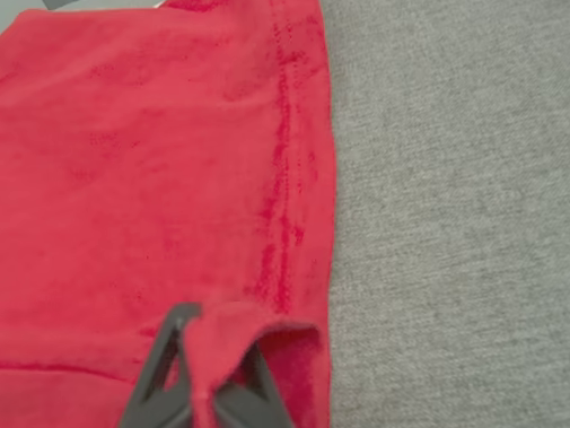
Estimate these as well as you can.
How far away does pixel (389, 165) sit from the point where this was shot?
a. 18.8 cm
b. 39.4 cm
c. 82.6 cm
a
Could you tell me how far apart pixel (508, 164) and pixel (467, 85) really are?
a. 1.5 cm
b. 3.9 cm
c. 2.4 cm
b
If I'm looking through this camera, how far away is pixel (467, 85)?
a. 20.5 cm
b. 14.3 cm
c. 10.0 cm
a
